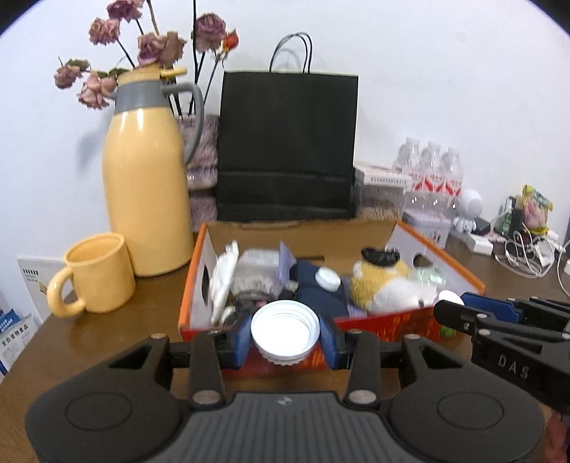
Which lies at the greater depth: the point at x=379, y=142 or the point at x=348, y=90?
Answer: the point at x=379, y=142
In this picture, how far from the camera is the point at x=435, y=69?
Answer: 17.6 inches
What's the 3D distance the point at x=497, y=279 to the point at x=379, y=142?
Answer: 15.9 inches
